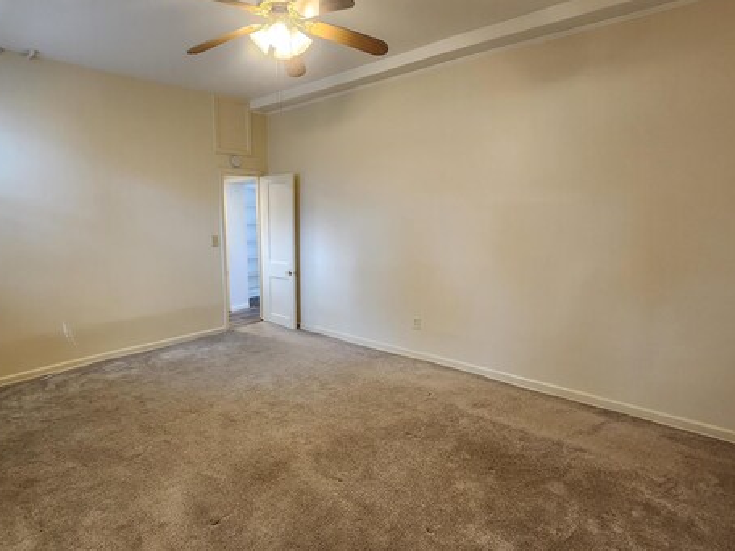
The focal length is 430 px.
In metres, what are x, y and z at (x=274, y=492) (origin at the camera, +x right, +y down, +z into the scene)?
(-0.51, 1.17, 2.32)

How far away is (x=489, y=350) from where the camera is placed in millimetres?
4003

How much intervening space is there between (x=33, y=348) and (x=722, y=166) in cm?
553

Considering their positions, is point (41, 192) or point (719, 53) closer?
point (719, 53)

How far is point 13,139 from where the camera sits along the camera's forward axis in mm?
3487

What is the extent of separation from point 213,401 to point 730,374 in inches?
142

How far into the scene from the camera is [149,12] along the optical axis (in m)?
2.90

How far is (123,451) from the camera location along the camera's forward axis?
264 centimetres

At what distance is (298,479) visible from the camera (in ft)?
8.00

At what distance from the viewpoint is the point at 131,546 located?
1901mm

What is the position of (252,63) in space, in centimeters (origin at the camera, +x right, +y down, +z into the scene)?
(-110, -199, 396)

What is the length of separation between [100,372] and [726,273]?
16.4ft

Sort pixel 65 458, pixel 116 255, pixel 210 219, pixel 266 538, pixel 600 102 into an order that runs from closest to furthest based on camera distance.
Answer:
pixel 266 538, pixel 65 458, pixel 600 102, pixel 116 255, pixel 210 219

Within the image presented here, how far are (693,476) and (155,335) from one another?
15.6ft

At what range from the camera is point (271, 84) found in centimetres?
467

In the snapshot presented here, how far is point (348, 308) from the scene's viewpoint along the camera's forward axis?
16.6 feet

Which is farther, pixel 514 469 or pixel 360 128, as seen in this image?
pixel 360 128

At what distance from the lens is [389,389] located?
373 cm

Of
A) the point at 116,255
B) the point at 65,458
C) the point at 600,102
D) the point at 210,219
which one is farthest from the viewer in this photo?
the point at 210,219

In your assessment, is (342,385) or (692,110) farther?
(342,385)

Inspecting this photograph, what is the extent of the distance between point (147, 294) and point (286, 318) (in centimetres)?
176

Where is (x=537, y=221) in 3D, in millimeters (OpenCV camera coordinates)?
(1360, -442, 3620)

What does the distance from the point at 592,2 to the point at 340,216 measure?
2.94 m
